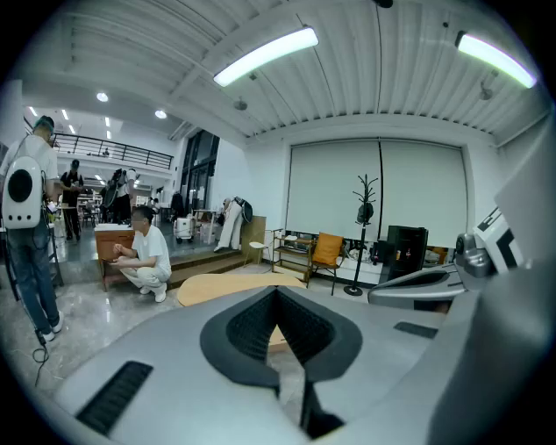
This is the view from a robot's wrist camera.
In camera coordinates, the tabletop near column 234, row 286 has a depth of 3.2 feet.
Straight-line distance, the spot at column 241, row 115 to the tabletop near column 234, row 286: 9.3 feet.
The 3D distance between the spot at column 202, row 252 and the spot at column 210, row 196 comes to 7.8 feet.
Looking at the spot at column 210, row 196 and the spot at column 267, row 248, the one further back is the spot at column 210, row 196.
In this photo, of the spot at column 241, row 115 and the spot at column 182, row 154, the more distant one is the spot at column 182, row 154.
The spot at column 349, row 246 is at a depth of 7.4 feet.
